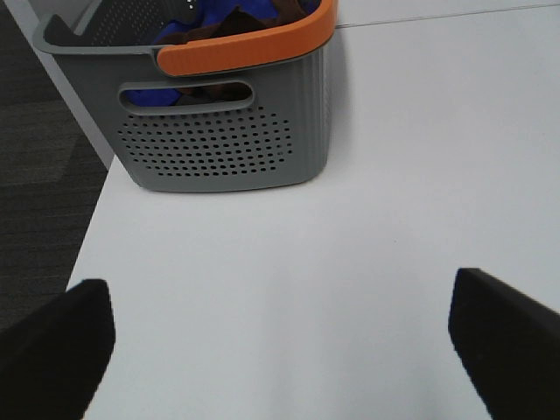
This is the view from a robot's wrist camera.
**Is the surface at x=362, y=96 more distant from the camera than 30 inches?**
No.

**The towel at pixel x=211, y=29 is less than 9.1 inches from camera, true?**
No.

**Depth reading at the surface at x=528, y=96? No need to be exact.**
21 inches.

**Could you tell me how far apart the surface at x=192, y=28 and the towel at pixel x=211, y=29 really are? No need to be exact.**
4 inches.

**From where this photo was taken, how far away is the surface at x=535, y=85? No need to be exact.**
21 inches.

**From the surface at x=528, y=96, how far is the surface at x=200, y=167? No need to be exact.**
16 inches.

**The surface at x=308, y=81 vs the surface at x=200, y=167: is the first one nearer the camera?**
Yes.

